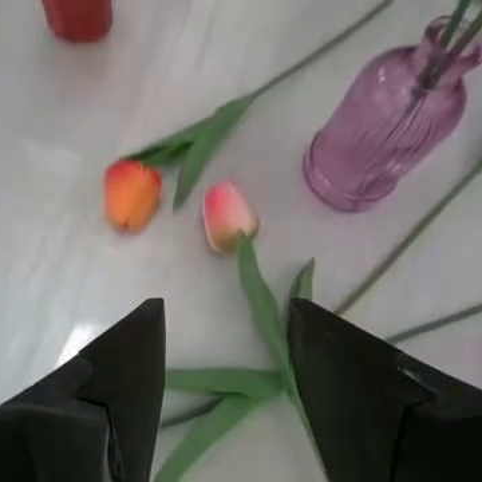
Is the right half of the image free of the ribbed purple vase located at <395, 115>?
no
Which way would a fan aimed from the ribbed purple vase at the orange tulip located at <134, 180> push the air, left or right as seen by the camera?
left
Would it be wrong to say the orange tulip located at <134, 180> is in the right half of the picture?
yes
